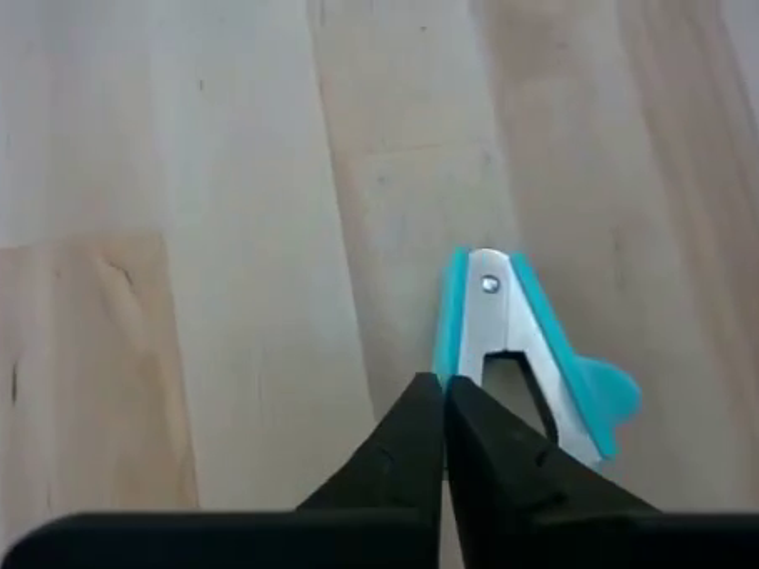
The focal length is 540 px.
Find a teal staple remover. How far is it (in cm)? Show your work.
Pixel: (497, 316)
Edges: (442, 297), (637, 407)
Size in the image = √((637 − 442)² + (407 − 297)²) = 224 px
Real size ≈ 6.1 cm
Depth = focal length × real size ÷ size in the image = 540 × 6.1 ÷ 224 = 14.7 cm
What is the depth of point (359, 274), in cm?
16.7
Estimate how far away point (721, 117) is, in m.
0.197
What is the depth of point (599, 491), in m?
0.062
